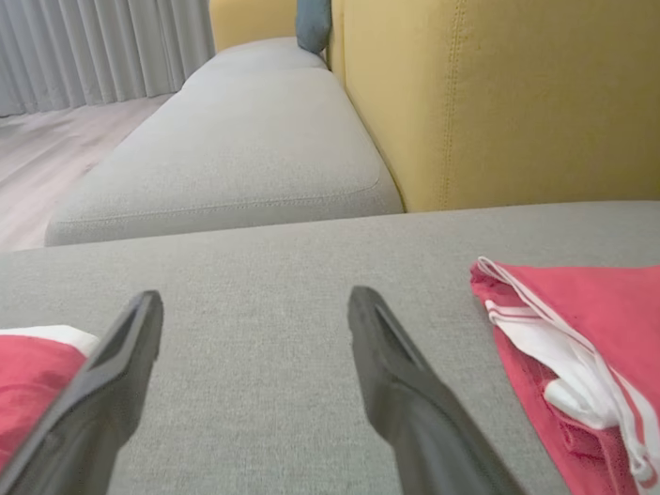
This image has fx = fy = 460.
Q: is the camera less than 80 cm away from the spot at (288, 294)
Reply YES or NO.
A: YES
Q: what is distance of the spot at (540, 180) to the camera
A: ~60.6 cm
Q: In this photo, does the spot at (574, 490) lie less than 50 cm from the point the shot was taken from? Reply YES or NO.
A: YES
